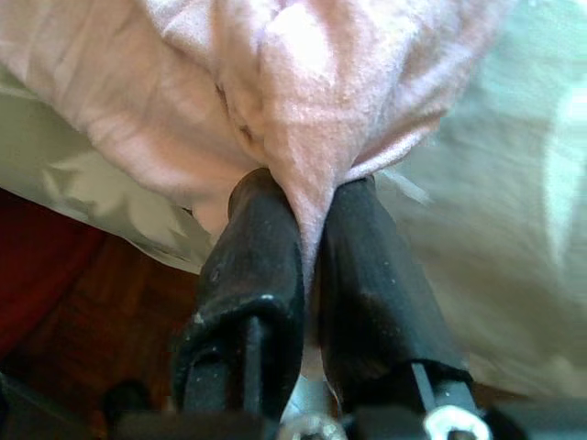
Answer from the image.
### How far off is the surface at 58,159 from the surface at 441,223?
My estimate is 7.1 inches.

### What is the distance between the camera and the surface at 538,195?
Maybe 5.3 inches.

### quick q: the surface at 441,223 under 10 inches from the cam?
yes

### From this vantage point, how far off is the surface at 311,82?
Looks like 2.4 inches.

### Assess if the surface at 58,159 is at a larger distance from the camera than the surface at 560,49.
yes

### Say whether the surface at 505,334 is located less than 8 inches from the camera that shot this.
yes

### How far does the camera sit from the surface at 380,425?
About 2.1 inches from the camera.

